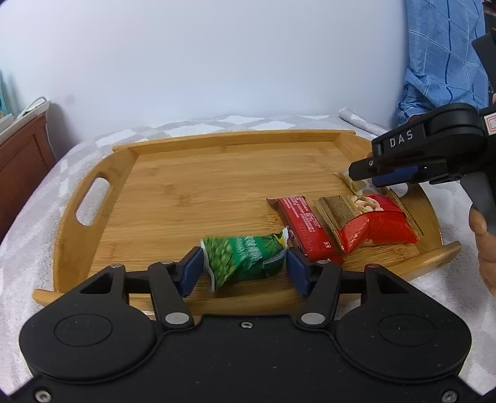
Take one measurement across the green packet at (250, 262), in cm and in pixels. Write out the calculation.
Physical size ≈ 3.1 cm
Edge pixels: (244, 236), (254, 279)
Size in the image = sqrt((254 - 244)^2 + (279 - 236)^2) = 44 px
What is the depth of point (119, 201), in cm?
23.2
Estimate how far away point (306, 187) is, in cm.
24.9
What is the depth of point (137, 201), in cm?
23.2
